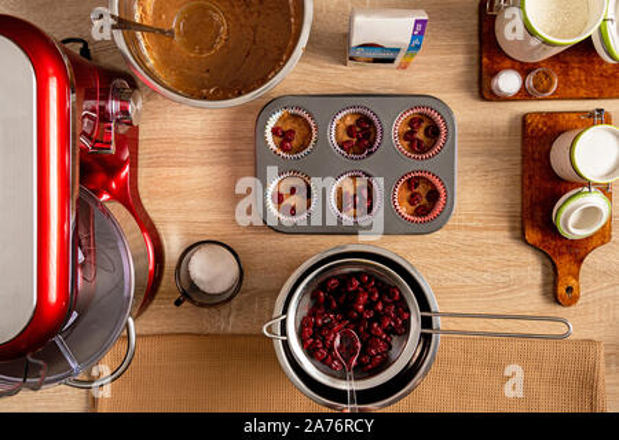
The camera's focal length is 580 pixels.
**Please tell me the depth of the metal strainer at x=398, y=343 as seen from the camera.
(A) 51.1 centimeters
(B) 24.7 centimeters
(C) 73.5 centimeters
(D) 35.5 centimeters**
C

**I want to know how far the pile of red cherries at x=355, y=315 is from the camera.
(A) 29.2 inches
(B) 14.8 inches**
A

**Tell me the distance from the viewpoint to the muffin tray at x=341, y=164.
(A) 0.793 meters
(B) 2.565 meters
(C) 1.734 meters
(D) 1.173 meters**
A

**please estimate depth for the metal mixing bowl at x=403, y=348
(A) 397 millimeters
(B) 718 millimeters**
B

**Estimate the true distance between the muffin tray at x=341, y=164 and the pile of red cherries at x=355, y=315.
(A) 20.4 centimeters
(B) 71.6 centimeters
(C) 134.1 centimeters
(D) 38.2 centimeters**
A

